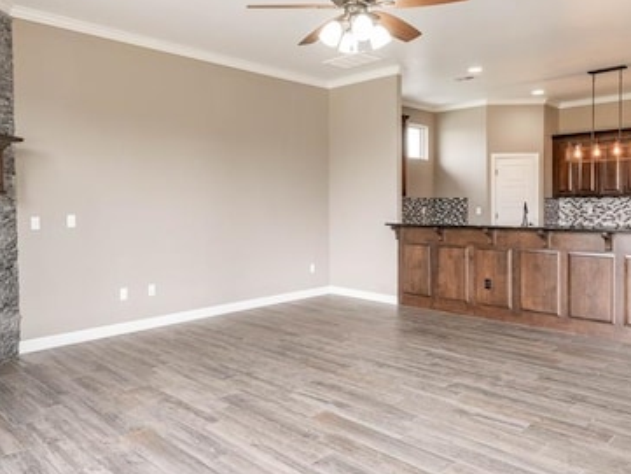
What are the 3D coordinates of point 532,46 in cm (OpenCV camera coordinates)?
(234, -207, 542)

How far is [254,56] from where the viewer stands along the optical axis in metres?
5.70

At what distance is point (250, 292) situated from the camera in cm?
622

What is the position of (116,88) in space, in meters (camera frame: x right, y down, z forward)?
(-1.96, -1.47, 4.88)

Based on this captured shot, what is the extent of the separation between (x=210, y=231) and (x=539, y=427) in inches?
150

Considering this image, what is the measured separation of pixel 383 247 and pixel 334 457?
157 inches

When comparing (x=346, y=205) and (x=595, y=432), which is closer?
(x=595, y=432)

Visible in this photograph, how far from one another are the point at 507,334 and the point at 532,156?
4.34 m

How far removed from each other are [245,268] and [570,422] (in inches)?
152

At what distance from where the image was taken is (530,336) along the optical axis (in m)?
5.05

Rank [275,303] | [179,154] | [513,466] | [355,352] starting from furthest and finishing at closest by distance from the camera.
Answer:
1. [275,303]
2. [179,154]
3. [355,352]
4. [513,466]

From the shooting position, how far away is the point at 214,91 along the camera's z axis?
18.7ft

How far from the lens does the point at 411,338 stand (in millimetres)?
4949

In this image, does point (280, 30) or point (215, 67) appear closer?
point (280, 30)

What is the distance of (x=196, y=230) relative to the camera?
222 inches

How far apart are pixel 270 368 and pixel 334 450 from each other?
4.48 ft

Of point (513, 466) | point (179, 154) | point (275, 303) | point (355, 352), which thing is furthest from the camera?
point (275, 303)

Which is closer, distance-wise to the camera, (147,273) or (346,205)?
(147,273)

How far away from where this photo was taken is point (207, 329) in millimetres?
5248

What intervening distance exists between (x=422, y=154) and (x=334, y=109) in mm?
2577

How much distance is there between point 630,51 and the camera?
5.60 metres

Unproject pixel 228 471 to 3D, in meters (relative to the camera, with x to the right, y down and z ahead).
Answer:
(-0.43, 1.14, 2.62)

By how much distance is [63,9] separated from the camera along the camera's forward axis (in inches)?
168
